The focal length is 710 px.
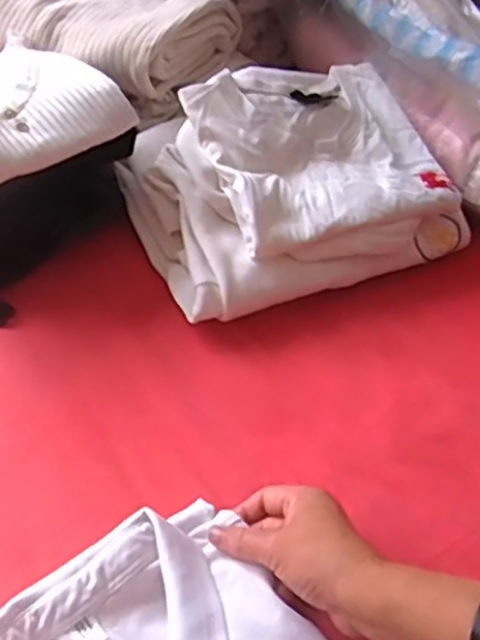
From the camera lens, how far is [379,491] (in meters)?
0.590

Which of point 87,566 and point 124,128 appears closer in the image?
point 87,566

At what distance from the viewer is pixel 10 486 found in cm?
57.6

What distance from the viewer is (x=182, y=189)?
0.690 metres

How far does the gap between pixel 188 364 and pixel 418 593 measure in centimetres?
28.1

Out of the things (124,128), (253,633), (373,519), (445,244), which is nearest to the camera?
(253,633)

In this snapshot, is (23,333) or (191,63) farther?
(191,63)

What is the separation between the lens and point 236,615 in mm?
496

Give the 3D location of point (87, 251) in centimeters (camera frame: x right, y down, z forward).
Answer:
(-15.7, -7.3, 72.5)

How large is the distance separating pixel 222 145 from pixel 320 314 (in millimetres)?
190

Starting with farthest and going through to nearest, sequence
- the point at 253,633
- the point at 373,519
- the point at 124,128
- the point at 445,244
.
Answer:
the point at 445,244 > the point at 124,128 > the point at 373,519 > the point at 253,633

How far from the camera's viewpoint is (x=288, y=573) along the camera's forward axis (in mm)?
491

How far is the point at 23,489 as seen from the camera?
57.6 centimetres

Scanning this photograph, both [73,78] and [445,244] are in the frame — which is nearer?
[73,78]

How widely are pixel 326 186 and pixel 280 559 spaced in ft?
1.159

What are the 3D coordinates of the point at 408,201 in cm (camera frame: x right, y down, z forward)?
(16.5, -11.9, 68.7)

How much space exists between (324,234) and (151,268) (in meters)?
0.177

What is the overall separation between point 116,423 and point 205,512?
0.365 feet

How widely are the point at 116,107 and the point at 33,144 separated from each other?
90mm

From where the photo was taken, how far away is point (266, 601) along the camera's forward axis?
0.501 m

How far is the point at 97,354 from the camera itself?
65.2 centimetres

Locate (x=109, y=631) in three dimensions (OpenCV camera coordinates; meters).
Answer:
(-0.086, 0.200, 0.494)

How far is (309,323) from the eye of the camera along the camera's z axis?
0.672m
